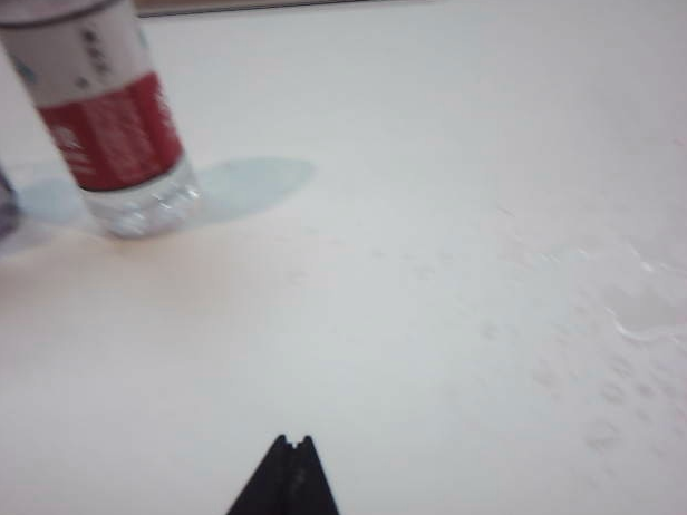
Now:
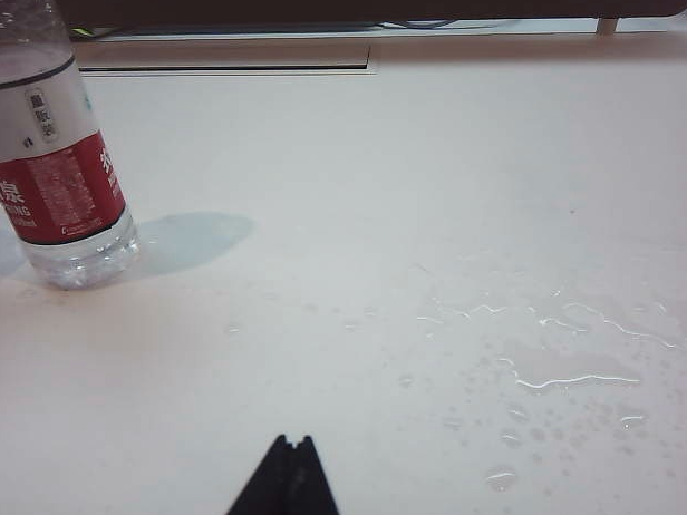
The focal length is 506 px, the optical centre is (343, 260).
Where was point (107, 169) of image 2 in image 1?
[164, 112]
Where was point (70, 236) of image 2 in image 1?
[128, 183]
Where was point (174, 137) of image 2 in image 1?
[228, 82]
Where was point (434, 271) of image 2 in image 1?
[515, 213]
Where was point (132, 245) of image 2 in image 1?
[190, 192]
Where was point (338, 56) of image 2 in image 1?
out of view
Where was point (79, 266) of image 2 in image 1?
[138, 215]
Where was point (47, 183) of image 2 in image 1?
[103, 126]
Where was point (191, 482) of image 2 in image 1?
[263, 433]
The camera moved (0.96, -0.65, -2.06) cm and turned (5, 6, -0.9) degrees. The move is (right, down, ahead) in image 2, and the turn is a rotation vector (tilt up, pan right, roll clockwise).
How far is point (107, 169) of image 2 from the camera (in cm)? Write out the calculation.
In image 1: (164, 112)
Lens distortion: small
Without the rotation = (164, 112) rotated by (-5, -6, 0.9) degrees = (109, 150)
Disparity in y = 150 - 169 = -19 px
Pixels from centre = 150 - 260 = -110 px
Depth = (focal length × move down - pixels from centre × move ahead) / disparity = (506 × (-0.65) - (-110) × (-2.06)) / (-19) = (-328.9 - 226.6) / (-19) = -555.5 / (-19) = 29.2 cm
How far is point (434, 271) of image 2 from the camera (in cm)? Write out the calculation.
In image 1: (515, 213)
Lens distortion: small
Without the rotation = (515, 213) rotated by (-5, -6, 0.9) degrees = (457, 260)
Disparity in x = 457 - 434 = 23 px
Pixels from centre = 457 - 343 = 114 px
Depth = (focal length × move right - pixels from centre × move ahead) / disparity = (506 × 0.96 - 114 × (-2.06)) / 23 = (485.76 - (-234.84)) / 23 = 720.6 / 23 = 31.3 cm
